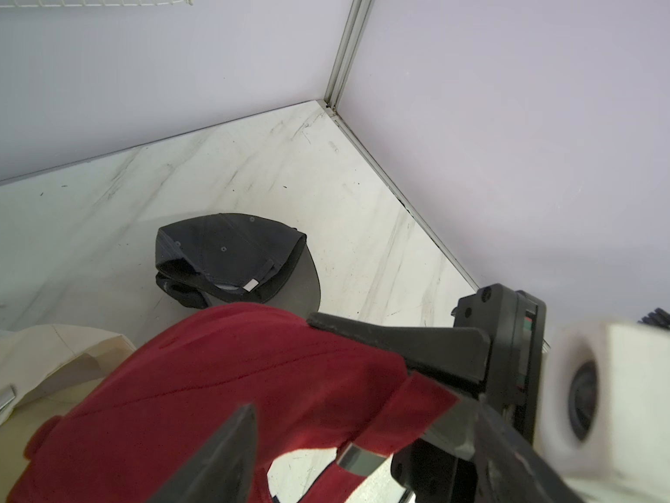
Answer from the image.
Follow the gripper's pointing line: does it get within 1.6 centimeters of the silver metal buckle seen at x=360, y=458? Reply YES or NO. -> NO
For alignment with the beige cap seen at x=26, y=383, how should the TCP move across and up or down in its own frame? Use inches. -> 11.9 inches left; 4.8 inches down
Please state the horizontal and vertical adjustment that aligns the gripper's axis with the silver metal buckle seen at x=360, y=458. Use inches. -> 0.1 inches left; 1.5 inches down
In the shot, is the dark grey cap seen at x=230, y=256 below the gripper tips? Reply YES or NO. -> NO
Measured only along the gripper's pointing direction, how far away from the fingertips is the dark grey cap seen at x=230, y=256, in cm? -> 36.6 centimeters
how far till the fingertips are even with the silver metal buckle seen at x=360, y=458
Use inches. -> 0.4 inches
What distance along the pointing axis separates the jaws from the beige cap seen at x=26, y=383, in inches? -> 4.7 inches
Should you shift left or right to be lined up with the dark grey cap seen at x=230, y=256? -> left
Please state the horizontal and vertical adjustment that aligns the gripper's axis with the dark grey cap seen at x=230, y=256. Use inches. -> 8.9 inches left; 5.0 inches down
